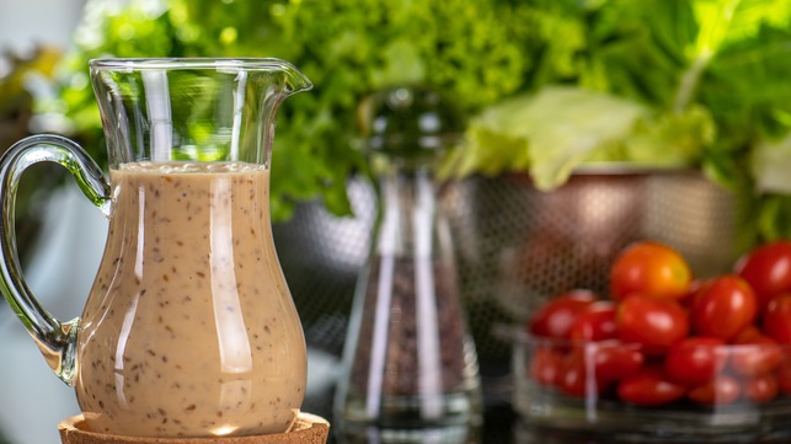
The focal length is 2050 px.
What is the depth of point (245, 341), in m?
0.72
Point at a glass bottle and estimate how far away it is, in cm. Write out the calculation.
Pixel: (410, 279)
Edge pixels: (407, 424), (410, 87)
Apparent size = √((410 - 407)² + (424 - 87)²) = 337 px
Real size ≈ 14.6 cm
Depth = focal length · real size / apparent size = 2050 · 14.6 / 337 = 88.8 cm
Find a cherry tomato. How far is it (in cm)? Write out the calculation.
Pixel: (650, 272)
Edge pixels: (612, 271), (690, 273)
Apparent size = √((690 - 612)² + (273 - 271)²) = 78 px
Real size ≈ 3.4 cm
Depth = focal length · real size / apparent size = 2050 · 3.4 / 78 = 89.4 cm
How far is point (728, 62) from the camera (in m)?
0.97
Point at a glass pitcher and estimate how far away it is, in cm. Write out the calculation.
Pixel: (172, 255)
Edge pixels: (165, 59), (176, 436)
Apparent size = √((176 - 165)² + (436 - 59)²) = 377 px
Real size ≈ 13.3 cm
Depth = focal length · real size / apparent size = 2050 · 13.3 / 377 = 72.3 cm
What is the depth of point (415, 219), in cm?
89.4
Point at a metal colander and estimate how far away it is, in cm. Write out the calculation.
Pixel: (514, 244)
Edge pixels: (289, 277), (736, 210)
Apparent size = √((736 - 289)² + (277 - 210)²) = 452 px
Real size ≈ 21.4 cm
Depth = focal length · real size / apparent size = 2050 · 21.4 / 452 = 97.1 cm
